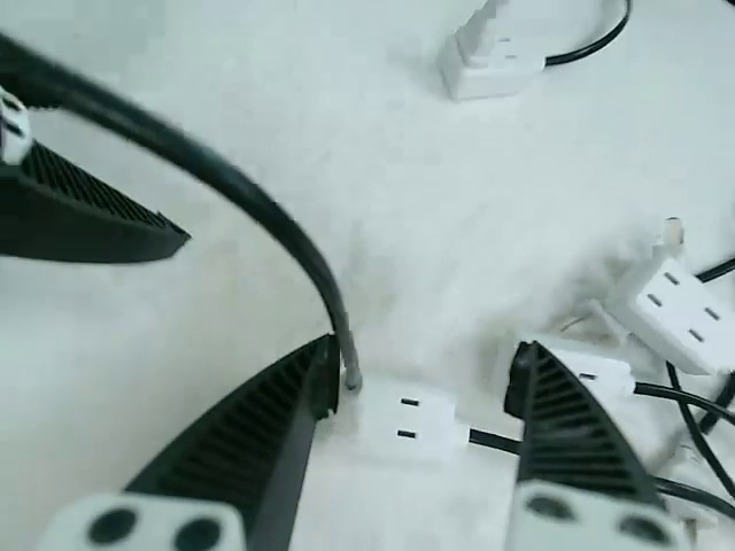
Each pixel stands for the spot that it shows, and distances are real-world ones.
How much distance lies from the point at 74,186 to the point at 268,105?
144mm

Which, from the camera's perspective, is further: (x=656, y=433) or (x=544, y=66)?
(x=544, y=66)

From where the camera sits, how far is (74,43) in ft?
0.878

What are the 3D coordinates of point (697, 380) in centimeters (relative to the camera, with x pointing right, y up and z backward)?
(14.5, -4.8, -23.6)

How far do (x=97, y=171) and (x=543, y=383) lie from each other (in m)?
0.223

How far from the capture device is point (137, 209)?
16.2 centimetres

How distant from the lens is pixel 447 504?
20.5 centimetres

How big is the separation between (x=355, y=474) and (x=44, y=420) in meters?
0.122

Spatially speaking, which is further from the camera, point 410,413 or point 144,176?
point 144,176

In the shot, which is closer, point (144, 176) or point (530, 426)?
point (530, 426)

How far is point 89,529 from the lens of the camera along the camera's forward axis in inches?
2.72

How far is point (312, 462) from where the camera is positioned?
205 millimetres

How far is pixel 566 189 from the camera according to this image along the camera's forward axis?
0.882ft

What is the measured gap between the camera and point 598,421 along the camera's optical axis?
0.098m

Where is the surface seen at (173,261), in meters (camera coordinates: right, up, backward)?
(-0.091, 0.007, -0.230)

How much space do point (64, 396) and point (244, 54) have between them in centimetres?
18.9

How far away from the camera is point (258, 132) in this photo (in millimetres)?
261
